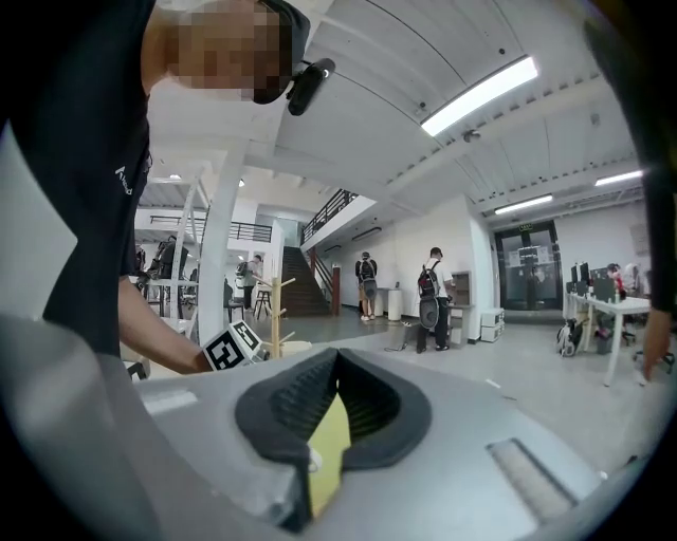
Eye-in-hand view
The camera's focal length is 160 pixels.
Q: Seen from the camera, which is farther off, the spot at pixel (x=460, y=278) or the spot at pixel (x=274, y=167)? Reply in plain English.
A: The spot at pixel (x=460, y=278) is the more distant one.
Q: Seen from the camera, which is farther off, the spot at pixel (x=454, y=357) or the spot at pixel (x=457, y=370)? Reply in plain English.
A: The spot at pixel (x=454, y=357) is the more distant one.
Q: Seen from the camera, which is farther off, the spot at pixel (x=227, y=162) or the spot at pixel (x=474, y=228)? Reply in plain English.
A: The spot at pixel (x=474, y=228) is the more distant one.
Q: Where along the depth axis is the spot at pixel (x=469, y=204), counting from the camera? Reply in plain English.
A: That's 2.81 metres.
